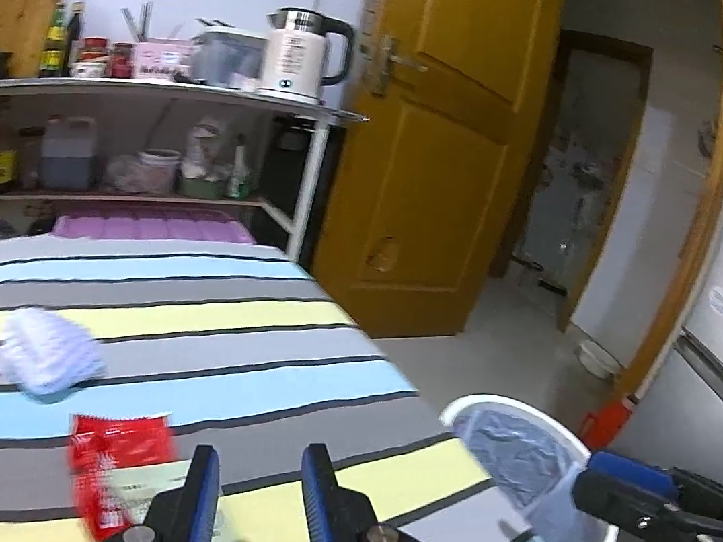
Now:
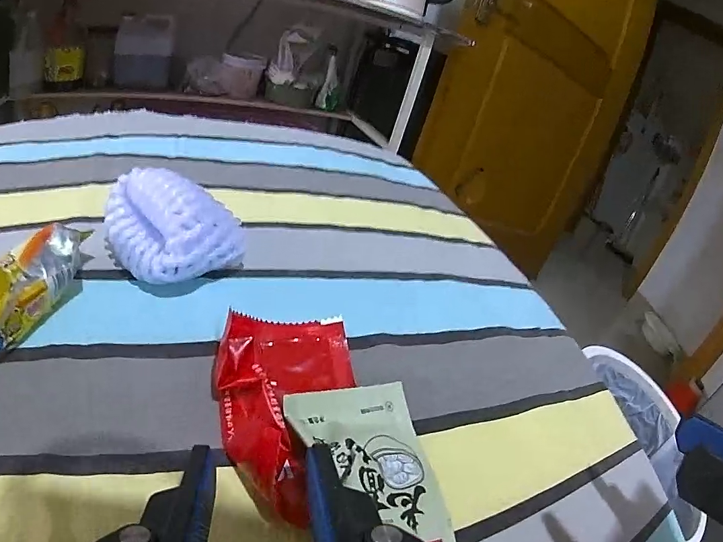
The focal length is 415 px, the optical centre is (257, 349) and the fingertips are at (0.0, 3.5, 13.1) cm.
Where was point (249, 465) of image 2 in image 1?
[89, 517]
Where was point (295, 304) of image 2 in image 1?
[143, 401]
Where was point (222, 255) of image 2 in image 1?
[83, 371]
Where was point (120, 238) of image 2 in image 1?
[12, 361]
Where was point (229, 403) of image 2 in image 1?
[78, 477]
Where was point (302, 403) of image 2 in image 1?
[126, 475]
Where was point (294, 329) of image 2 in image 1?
[128, 423]
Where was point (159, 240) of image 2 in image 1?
[38, 363]
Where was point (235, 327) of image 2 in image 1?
[81, 425]
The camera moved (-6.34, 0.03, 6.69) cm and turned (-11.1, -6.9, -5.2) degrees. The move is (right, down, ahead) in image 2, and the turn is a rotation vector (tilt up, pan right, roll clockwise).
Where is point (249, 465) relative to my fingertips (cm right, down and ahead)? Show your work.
Match in image 1: (89, 517)
Lens distortion: too large to triangulate
Estimated depth ~ 12.8 cm
Right of the camera = (x - centre x) * depth / focal length = (249 - 257) * 12.8 / 415 = -0.2 cm
Down from the camera = (y - centre y) * depth / focal length = (465 - 349) * 12.8 / 415 = 3.6 cm
Offset = (right, down, depth) - fingertips = (-0.2, 3.6, 12.8) - (0.0, 3.5, 13.1) = (-0.2, 0.1, -0.3) cm
If I closed now, would that point be between the fingertips? yes
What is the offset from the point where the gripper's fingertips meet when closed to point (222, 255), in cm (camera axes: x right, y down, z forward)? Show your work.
Match in image 1: (83, 371)
Lens distortion: too large to triangulate
Estimated depth ~ 18.9 cm
Right of the camera = (x - centre x) * depth / focal length = (222 - 257) * 18.9 / 415 = -1.6 cm
Down from the camera = (y - centre y) * depth / focal length = (255 - 349) * 18.9 / 415 = -4.3 cm
Offset = (right, down, depth) - fingertips = (-1.6, -4.3, 18.9) - (0.0, 3.5, 13.1) = (-1.6, -7.8, 5.8) cm
If I closed now, would that point be between the fingertips? no
